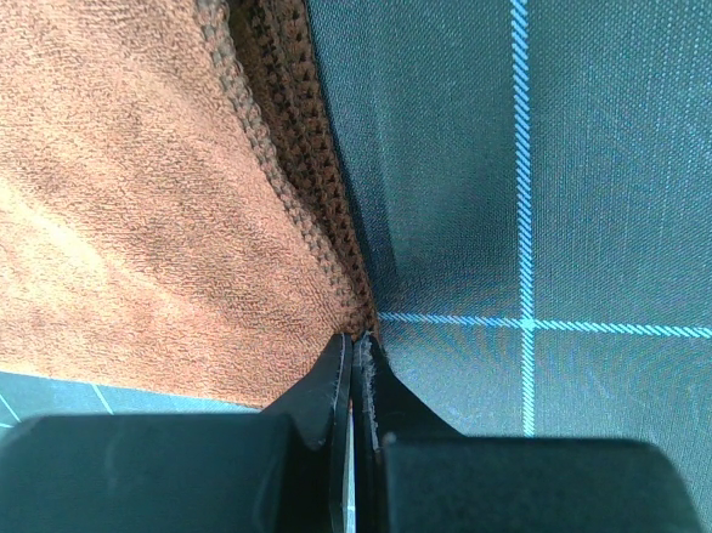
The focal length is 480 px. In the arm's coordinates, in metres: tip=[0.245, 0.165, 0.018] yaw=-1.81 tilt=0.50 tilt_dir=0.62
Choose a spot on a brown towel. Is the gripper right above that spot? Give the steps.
Brown towel: at (150, 254)
Where the gripper would land: (363, 331)
Offset right in the picture ~ -0.063 m
Offset up in the picture ~ 0.026 m
Picture right, in the arm's axes = (cos(yaw), sin(yaw)) = (cos(-1.81), sin(-1.81)) = (-0.237, -0.972)
Picture up, in the arm's axes = (-sin(yaw), cos(yaw)) = (0.972, -0.237)
Move = offset right * picture right + offset up * picture up = -0.063 * (-0.237, -0.972) + 0.026 * (0.972, -0.237) = (0.040, 0.055) m
Target = tip + move = (0.245, 0.165) + (0.040, 0.055) = (0.285, 0.220) m
Length of the move = sqrt(0.040**2 + 0.055**2) = 0.068 m
Lined up (within 0.02 m)? 0.068 >= 0.02, so no
